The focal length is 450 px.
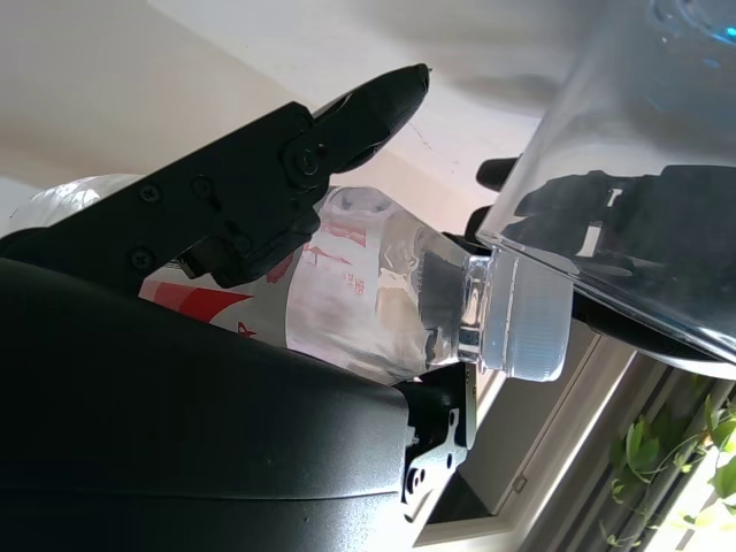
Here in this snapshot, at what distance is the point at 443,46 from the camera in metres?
0.234

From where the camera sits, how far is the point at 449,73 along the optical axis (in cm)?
26.4

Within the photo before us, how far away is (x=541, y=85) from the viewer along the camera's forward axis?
0.746ft

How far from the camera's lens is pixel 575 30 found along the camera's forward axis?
167 mm

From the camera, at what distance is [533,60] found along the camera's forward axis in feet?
0.671

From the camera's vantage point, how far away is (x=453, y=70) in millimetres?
258
